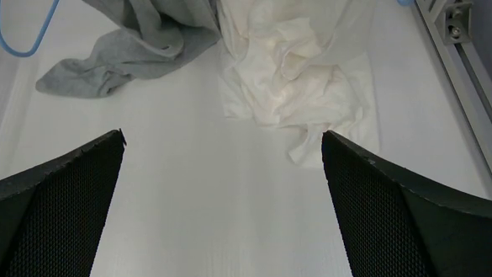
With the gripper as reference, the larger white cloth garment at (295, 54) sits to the right.
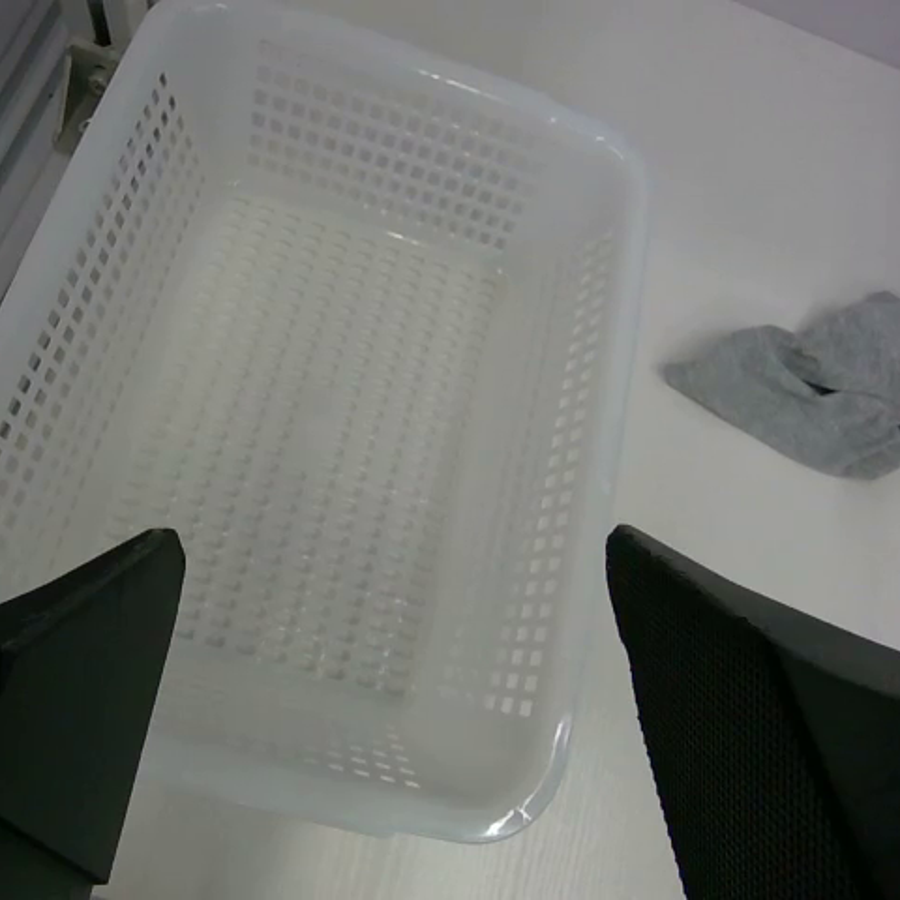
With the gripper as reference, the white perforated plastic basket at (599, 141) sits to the right.
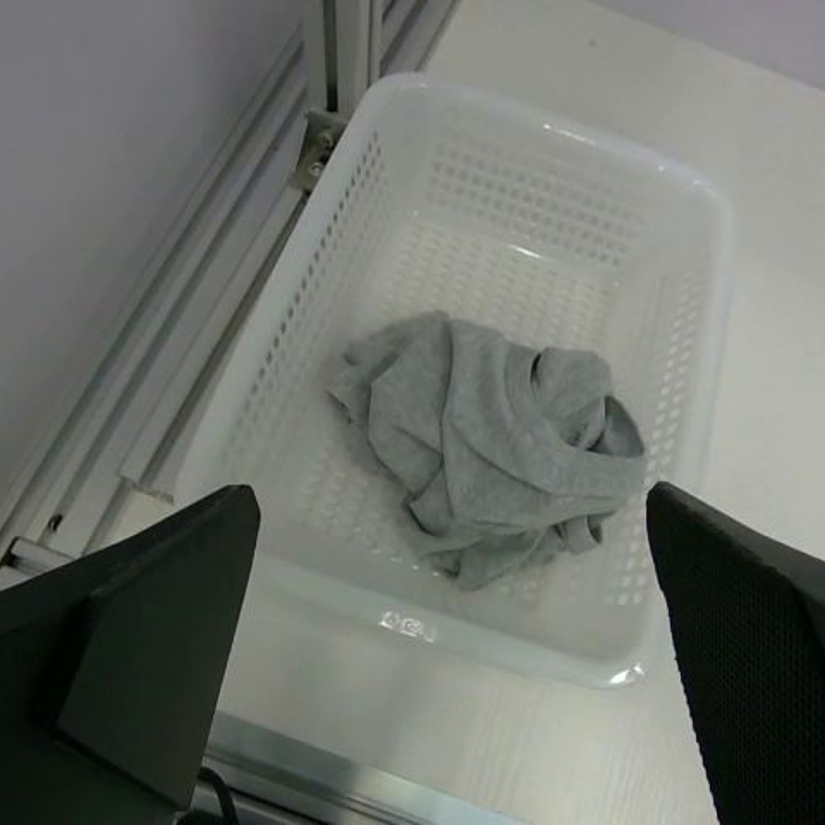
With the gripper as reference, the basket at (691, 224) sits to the right.
